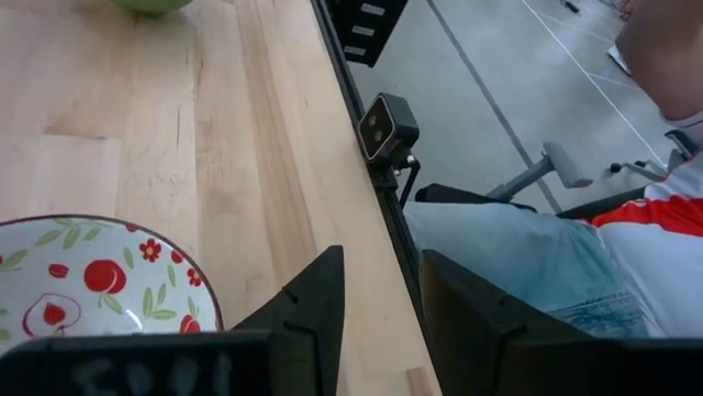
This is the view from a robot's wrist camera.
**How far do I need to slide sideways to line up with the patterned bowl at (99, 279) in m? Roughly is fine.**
That's 0.13 metres left.

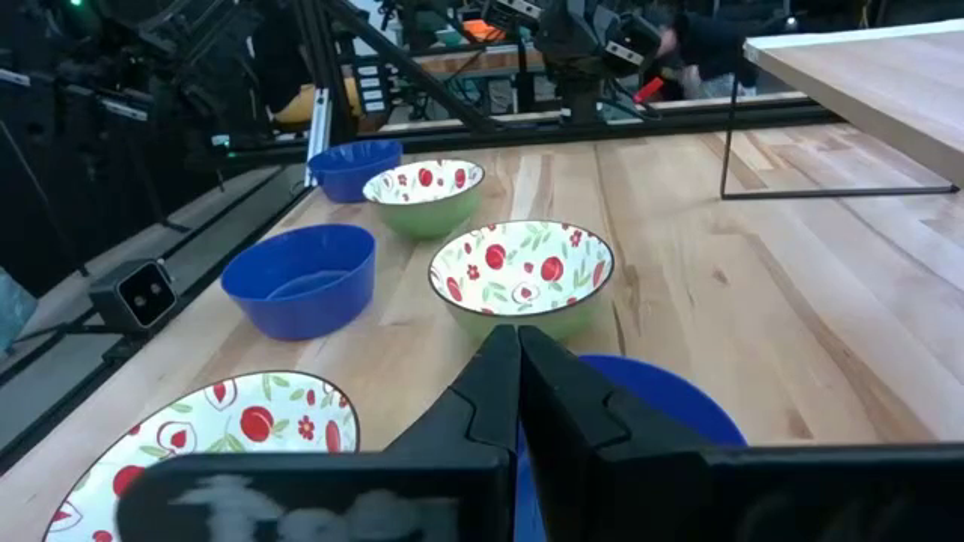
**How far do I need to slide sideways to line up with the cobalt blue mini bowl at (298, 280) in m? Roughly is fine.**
That's 0.17 metres left.

